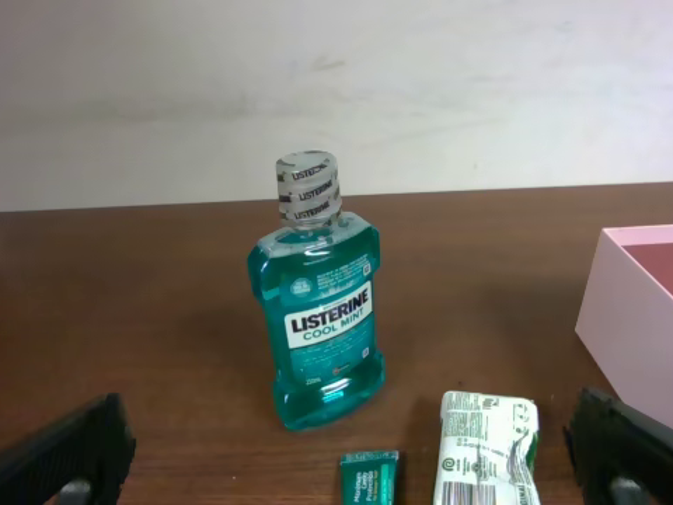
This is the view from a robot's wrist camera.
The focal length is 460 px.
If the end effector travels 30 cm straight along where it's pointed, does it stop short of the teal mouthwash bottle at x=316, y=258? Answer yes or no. No
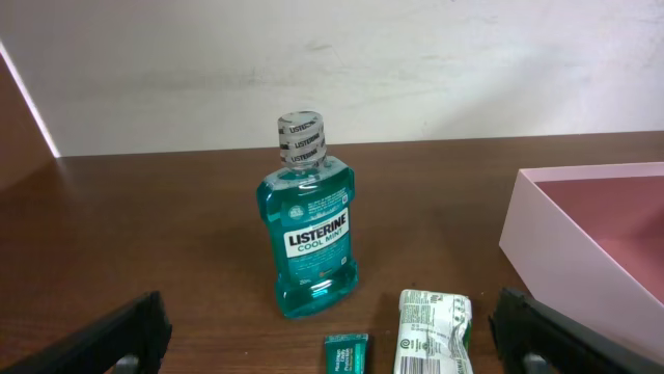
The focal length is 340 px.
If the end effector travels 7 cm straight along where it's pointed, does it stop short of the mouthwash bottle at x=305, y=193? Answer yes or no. Yes
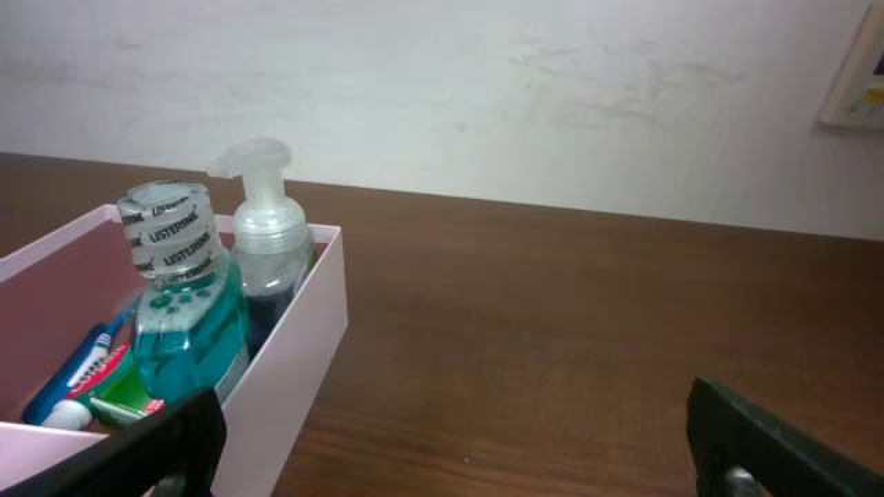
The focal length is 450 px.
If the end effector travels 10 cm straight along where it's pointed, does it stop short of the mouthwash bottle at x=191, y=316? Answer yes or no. No
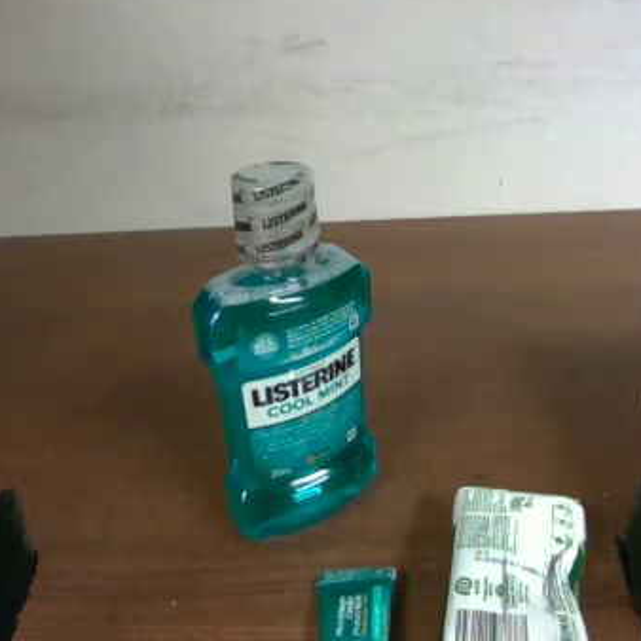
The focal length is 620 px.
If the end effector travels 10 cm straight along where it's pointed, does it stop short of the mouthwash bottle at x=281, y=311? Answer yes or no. Yes
